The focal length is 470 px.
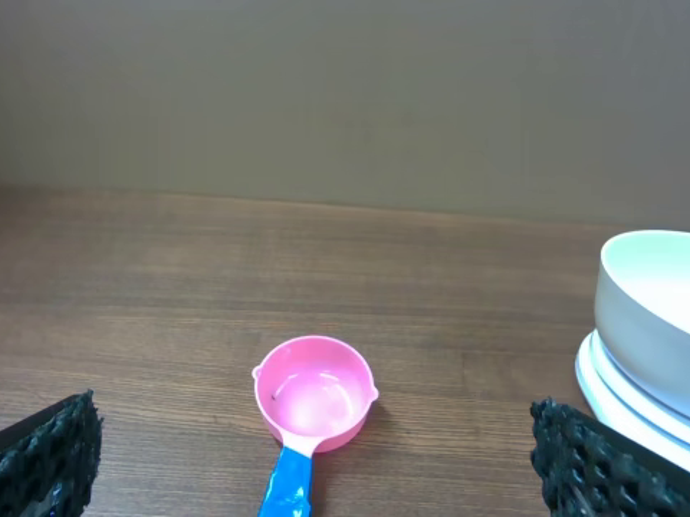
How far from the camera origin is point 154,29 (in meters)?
0.53

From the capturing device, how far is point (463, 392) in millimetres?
343

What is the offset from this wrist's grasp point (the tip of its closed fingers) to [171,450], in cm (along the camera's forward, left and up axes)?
(18.9, 10.3, -8.5)

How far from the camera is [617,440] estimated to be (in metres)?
0.08

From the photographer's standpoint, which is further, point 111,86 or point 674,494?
point 111,86

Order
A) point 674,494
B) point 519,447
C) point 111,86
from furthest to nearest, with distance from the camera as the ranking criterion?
point 111,86 → point 519,447 → point 674,494

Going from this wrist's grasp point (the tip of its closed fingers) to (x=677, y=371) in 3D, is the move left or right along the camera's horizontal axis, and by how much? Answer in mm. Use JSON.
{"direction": "right", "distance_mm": 188}

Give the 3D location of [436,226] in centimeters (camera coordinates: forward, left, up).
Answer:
(58.8, -11.3, 4.0)

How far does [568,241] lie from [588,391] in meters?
0.28

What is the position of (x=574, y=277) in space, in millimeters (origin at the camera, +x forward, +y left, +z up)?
(498, -240, -21)

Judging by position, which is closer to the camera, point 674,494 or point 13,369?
point 674,494

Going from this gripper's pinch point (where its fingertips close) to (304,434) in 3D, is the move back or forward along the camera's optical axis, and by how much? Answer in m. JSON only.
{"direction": "forward", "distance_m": 0.200}

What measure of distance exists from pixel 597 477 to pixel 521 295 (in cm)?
40.3

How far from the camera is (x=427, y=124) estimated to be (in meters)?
0.58

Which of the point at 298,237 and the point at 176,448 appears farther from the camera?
the point at 298,237

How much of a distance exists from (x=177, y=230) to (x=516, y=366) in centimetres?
38.9

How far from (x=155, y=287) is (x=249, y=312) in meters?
0.10

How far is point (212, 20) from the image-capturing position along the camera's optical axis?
20.79 inches

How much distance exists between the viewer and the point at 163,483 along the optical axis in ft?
0.87

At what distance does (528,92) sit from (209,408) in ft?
1.61

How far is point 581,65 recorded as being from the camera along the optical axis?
537mm

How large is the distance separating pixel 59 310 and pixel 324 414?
256 mm

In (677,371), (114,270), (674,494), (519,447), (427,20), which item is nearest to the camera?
(674,494)

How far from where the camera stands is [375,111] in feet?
1.88

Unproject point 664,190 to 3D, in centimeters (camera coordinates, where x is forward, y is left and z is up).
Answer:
(60.6, -40.7, 8.7)

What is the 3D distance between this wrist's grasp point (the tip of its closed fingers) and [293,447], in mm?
183

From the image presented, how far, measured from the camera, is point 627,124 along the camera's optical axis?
1.861 ft
